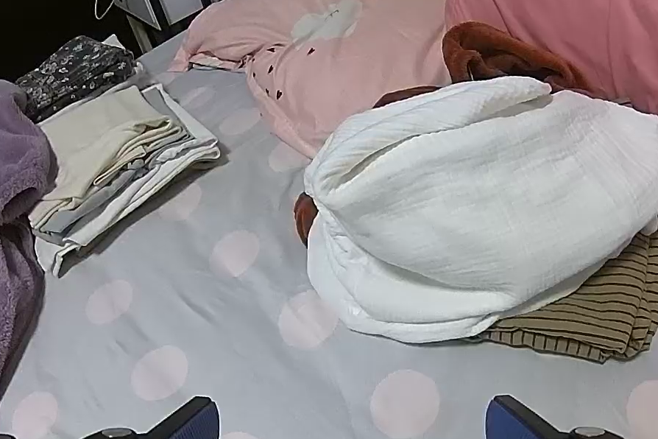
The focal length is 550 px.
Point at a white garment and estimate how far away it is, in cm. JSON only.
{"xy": [489, 211], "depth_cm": 44.9}
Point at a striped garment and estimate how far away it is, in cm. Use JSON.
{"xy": [603, 311], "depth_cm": 47.3}
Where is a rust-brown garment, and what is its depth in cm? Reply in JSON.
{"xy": [500, 57], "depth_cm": 62.9}
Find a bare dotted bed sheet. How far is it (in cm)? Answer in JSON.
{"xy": [235, 329], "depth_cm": 59.4}
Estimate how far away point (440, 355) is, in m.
0.531
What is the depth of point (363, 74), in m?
0.744
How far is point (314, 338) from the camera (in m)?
0.570
